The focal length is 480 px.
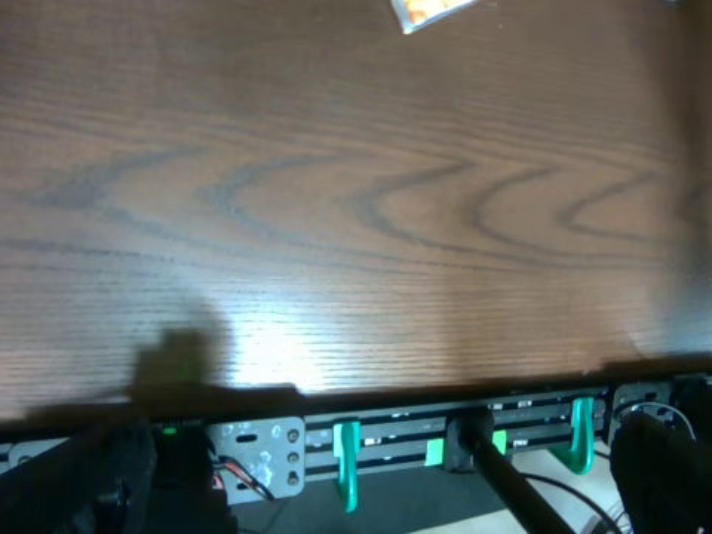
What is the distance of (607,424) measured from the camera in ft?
1.529

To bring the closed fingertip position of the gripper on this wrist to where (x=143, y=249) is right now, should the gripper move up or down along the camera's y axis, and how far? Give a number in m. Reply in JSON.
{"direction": "up", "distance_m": 0.046}

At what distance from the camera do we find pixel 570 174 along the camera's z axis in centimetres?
42.7

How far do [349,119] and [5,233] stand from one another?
0.252m

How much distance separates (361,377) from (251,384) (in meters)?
0.091

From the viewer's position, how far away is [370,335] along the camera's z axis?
410 millimetres

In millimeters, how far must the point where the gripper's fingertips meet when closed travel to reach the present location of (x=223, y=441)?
307

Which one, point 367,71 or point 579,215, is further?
point 579,215

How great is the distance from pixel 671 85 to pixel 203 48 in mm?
415

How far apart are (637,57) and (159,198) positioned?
427 millimetres

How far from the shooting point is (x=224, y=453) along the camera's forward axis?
36.9 centimetres

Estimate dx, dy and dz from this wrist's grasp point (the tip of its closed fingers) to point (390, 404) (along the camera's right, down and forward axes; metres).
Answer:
(0.026, 0.085, 0.322)

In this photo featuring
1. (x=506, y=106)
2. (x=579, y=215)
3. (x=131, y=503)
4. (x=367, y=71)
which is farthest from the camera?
(x=579, y=215)

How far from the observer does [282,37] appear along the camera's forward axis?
35.3cm

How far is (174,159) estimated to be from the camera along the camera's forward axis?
35.1 cm

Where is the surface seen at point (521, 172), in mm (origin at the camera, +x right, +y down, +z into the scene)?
(145, -83, 416)

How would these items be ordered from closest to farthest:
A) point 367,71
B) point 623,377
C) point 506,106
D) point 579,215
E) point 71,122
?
point 71,122 → point 367,71 → point 506,106 → point 579,215 → point 623,377

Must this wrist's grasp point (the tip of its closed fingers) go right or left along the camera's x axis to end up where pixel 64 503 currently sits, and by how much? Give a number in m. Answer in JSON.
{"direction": "left", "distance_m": 0.048}

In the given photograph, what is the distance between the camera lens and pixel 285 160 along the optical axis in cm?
36.9

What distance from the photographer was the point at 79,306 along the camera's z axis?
0.354 m

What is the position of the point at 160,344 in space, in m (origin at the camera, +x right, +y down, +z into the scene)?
(-0.147, 0.059, 0.372)

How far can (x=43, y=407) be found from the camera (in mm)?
360

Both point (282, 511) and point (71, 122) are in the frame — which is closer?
point (71, 122)

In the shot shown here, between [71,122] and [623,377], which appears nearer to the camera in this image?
[71,122]

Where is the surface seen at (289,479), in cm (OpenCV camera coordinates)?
(-5.3, 17.1, 38.9)

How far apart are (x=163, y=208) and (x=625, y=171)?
0.405 meters

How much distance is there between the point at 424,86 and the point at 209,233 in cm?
20.3
